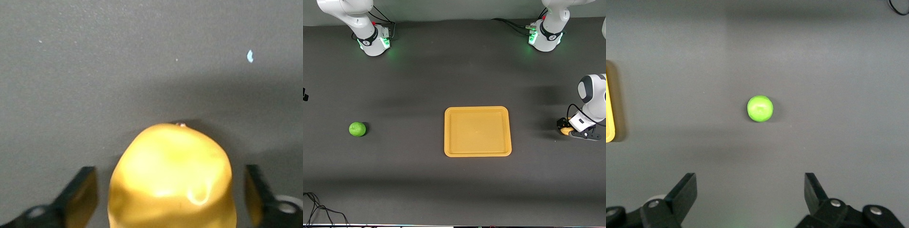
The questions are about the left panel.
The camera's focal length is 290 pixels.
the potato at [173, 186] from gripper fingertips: 4 centimeters
